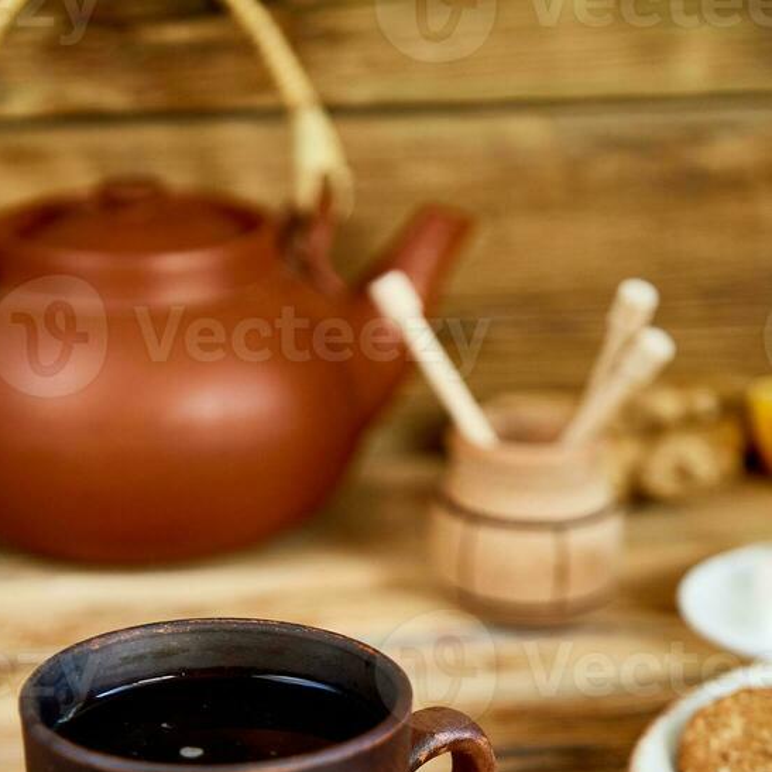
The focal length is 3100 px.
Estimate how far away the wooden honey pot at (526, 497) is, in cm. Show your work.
Opposite edges: (526, 396), (526, 626)
Physical size ≈ 7.9 cm
Apparent size = 626 - 396 = 230 px
Distance from the camera = focal length × physical size / apparent size = 3100 × 7.9 / 230 = 106.5 cm
